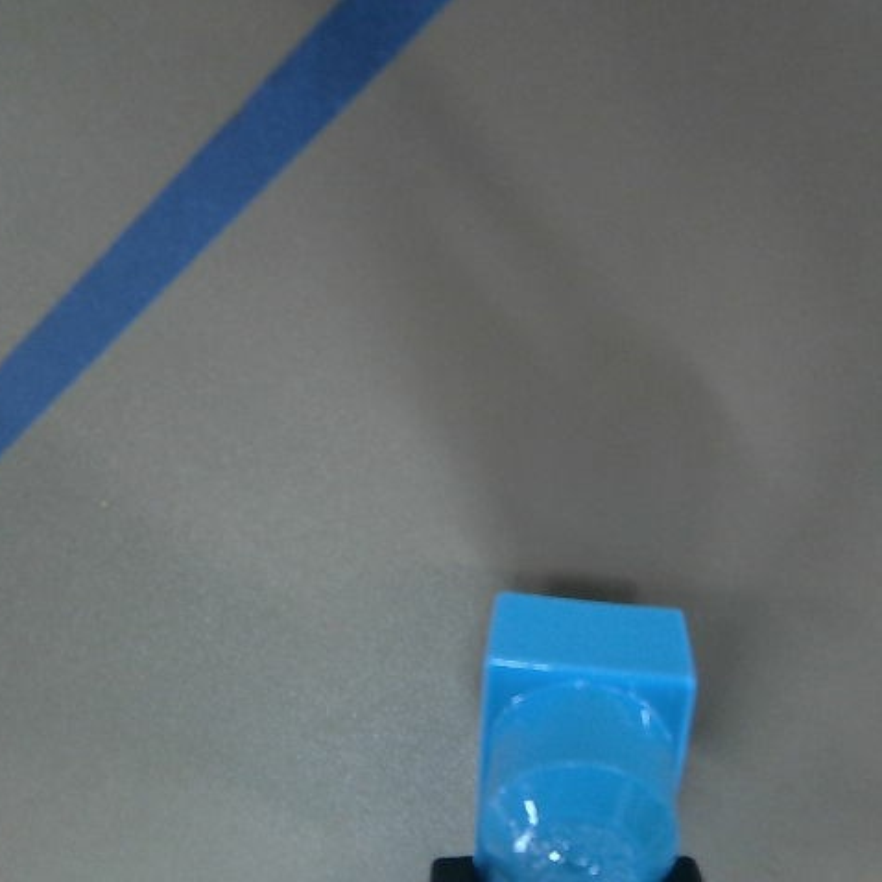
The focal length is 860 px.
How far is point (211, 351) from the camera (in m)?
0.141
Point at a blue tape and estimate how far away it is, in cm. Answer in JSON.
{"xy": [362, 32], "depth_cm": 12.0}
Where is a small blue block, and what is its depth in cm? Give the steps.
Pixel: (587, 679)
Edges: (482, 736), (687, 746)
Apparent size = sqrt((687 - 482)**2 + (746 - 736)**2) = 205 px
Real size ~ 3.3 cm
Depth = focal length * real size / apparent size = 860 * 3.3 / 205 = 13.8 cm
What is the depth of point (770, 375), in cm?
13.6
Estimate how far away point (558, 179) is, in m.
0.126
